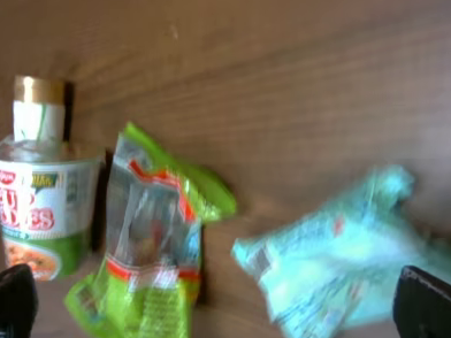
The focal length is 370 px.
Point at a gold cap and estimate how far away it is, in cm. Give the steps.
Location: (40, 91)
Endpoints: (14, 88), (63, 91)
Apparent size = √((63 - 14)² + (91 - 88)²) = 49 px
True size ≈ 4.6 cm
Distance from the camera = focal length · true size / apparent size = 370 · 4.6 / 49 = 34.7 cm
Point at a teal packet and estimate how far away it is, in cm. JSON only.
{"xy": [325, 264], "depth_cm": 19.4}
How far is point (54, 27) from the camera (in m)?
0.42
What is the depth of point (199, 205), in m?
0.24
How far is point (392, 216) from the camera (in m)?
0.18
